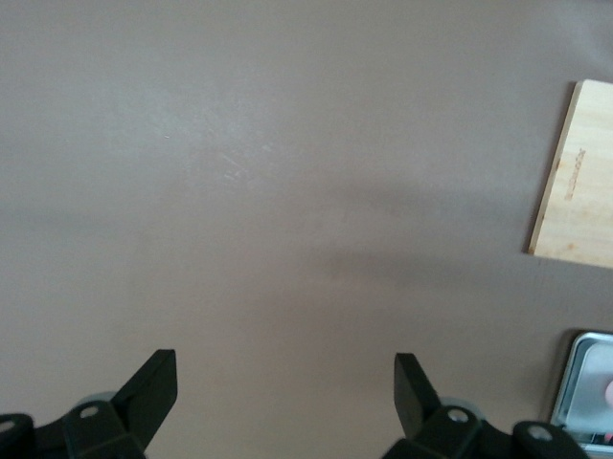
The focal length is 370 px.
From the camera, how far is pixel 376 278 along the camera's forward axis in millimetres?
539

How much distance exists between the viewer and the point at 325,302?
544 millimetres

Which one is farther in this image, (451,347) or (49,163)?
(451,347)

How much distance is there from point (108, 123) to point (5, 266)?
0.253 meters

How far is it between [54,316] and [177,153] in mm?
301

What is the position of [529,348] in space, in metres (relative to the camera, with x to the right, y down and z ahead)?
(0.339, 0.178, 0.569)

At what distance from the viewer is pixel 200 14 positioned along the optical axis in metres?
0.463

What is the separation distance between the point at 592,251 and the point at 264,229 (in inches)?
18.49

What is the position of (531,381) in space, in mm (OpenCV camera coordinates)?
(349, 233, 580)

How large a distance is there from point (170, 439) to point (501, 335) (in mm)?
539

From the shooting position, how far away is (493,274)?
1.783ft

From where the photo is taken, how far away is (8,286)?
0.522 metres

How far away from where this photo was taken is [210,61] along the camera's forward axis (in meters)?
0.474

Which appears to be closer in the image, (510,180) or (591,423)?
(510,180)

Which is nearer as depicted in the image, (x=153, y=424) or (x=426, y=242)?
(x=153, y=424)

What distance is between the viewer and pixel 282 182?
0.507 m

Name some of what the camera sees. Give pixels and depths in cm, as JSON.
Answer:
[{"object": "board", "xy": [578, 183], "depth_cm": 50.9}]

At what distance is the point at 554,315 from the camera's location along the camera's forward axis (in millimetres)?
559
